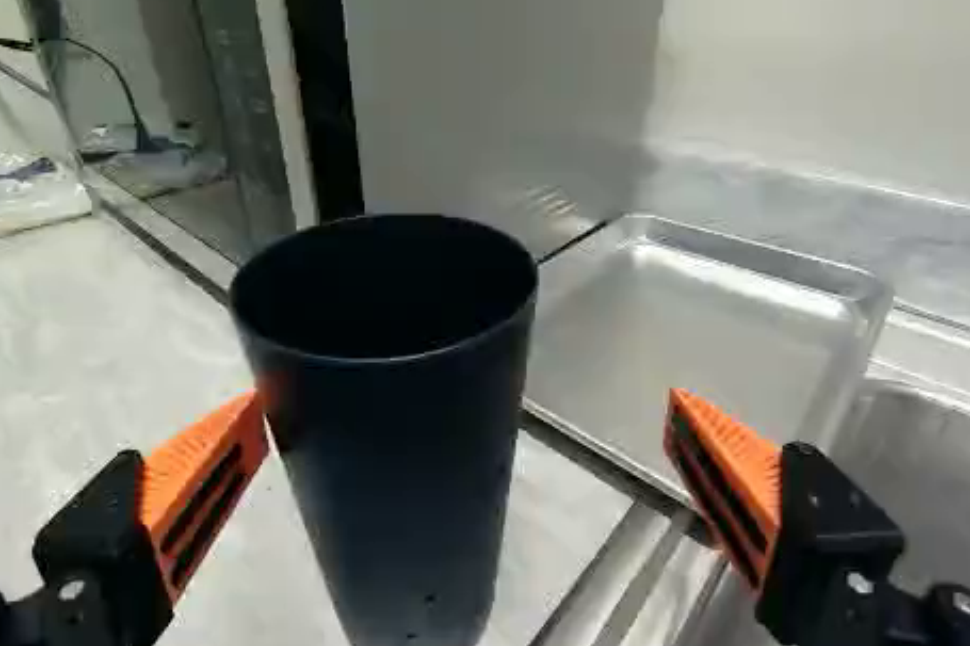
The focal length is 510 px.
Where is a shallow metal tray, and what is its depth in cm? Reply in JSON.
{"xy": [651, 305], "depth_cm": 45.4}
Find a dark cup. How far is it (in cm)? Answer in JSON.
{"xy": [382, 323], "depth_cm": 20.7}
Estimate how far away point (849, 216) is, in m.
0.451
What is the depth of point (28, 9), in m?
0.471
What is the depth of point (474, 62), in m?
0.302
